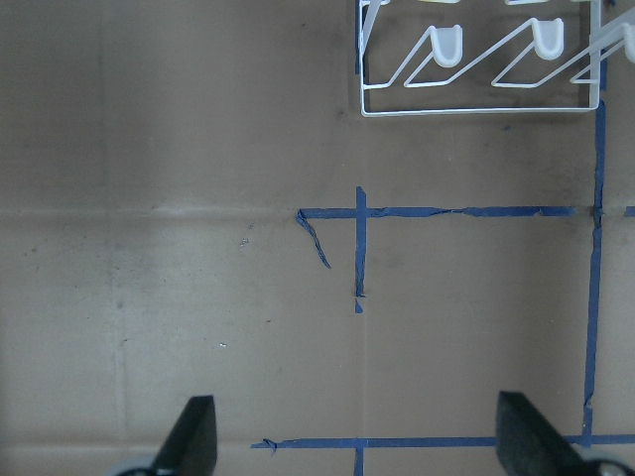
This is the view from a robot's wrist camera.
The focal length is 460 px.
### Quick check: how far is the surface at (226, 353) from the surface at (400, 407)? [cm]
18.8

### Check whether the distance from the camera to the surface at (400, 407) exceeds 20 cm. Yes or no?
yes

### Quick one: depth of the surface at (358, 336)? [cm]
47.3

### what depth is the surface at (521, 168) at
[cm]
45.9

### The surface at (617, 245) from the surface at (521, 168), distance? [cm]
12.8

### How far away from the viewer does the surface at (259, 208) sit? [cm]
46.1

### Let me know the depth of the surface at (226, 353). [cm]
47.4

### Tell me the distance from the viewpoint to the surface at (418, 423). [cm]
48.2

